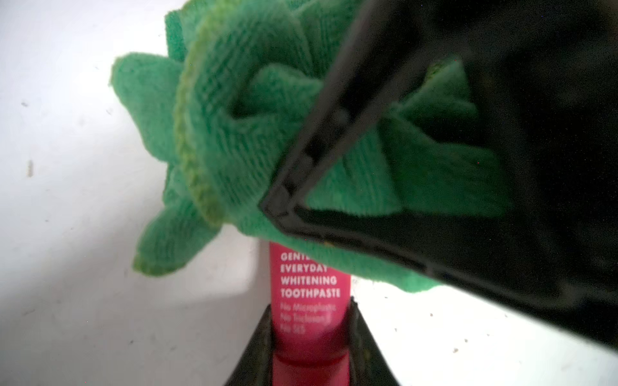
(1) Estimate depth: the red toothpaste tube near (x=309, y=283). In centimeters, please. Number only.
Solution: 8.2
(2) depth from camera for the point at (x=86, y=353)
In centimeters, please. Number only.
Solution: 9.0
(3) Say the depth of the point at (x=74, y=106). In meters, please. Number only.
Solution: 0.104
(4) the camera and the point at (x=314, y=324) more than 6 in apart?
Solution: No
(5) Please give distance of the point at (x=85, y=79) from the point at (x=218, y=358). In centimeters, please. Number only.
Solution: 13.9
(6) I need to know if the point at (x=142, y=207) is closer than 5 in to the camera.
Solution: Yes
